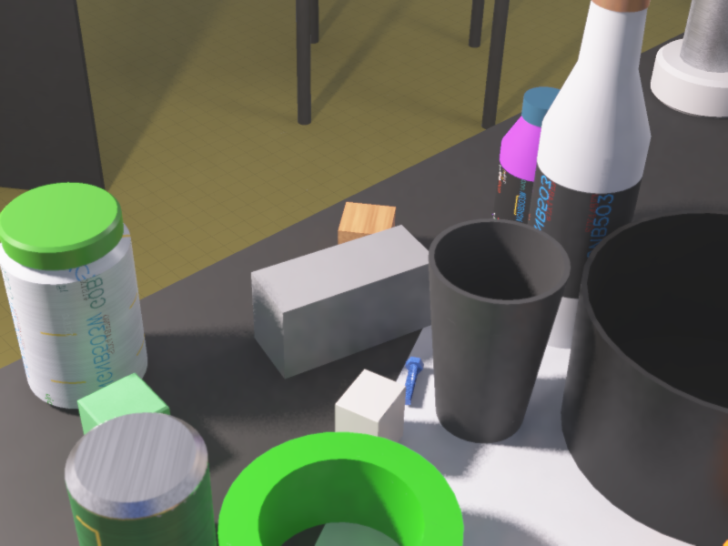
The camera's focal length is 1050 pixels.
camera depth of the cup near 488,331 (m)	0.522
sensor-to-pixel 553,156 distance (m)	0.579
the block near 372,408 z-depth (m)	0.550
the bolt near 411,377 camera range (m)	0.614
